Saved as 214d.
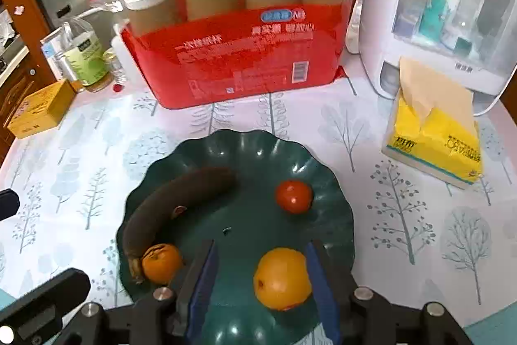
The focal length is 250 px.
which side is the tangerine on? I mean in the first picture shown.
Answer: left
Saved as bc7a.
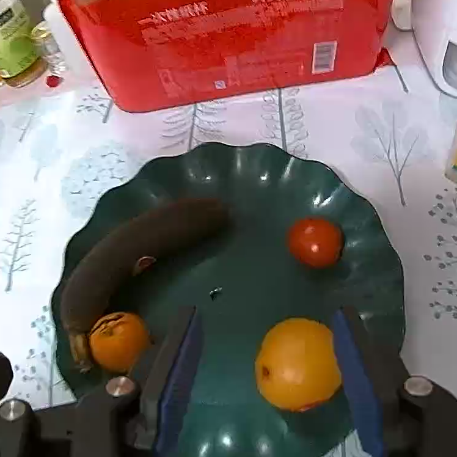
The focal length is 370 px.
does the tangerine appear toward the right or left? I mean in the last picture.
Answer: left
